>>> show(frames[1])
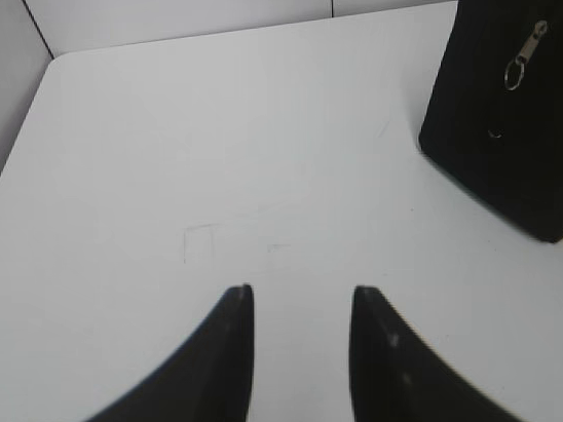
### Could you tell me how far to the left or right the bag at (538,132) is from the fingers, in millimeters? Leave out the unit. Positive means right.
175

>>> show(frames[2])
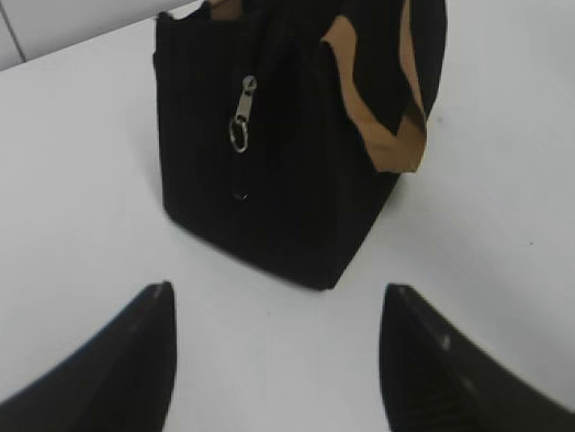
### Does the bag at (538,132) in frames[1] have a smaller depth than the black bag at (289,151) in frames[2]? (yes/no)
no

